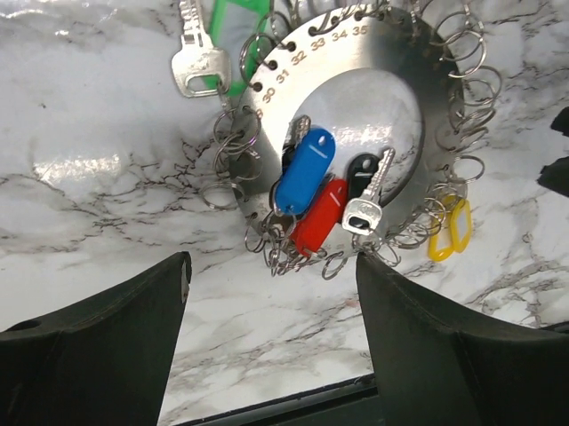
If columns are counted from the image's left edge, is the red tag @ (324, 213)'s column number minus the green tag @ (236, 18)'s positive or negative? Return JSON. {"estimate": "positive"}
Would telling the robot to swing its gripper leftward in the camera frame send it away from it or toward it, with respect to the yellow tag @ (460, 219)? Return JSON. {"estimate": "away from it"}
Does nudging the red tag @ (324, 213) toward the right edge of the picture mean closing in on the yellow tag @ (460, 219) sideways? Return JSON. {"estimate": "yes"}
